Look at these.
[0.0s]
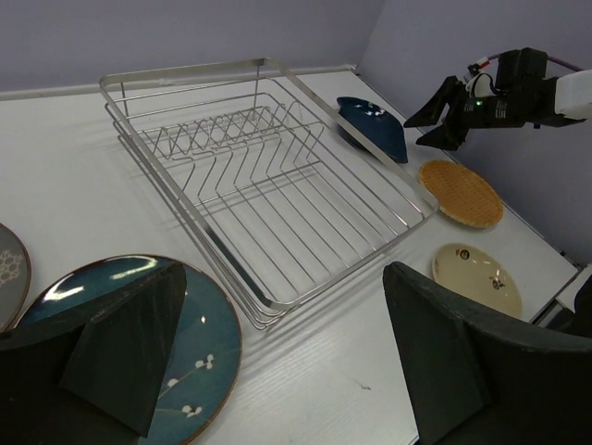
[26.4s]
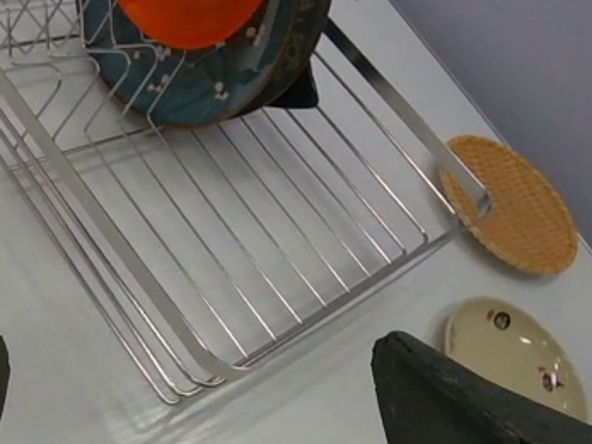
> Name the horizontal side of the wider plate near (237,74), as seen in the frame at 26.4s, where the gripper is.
left
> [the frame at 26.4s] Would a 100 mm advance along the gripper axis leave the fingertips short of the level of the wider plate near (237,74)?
yep
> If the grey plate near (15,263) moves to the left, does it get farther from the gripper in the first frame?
yep
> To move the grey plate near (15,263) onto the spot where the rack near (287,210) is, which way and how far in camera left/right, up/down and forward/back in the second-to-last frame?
right by 283 mm, up by 64 mm, forward by 182 mm
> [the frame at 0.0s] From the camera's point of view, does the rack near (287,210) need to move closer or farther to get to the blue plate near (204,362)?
closer
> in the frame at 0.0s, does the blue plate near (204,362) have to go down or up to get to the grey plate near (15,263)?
up
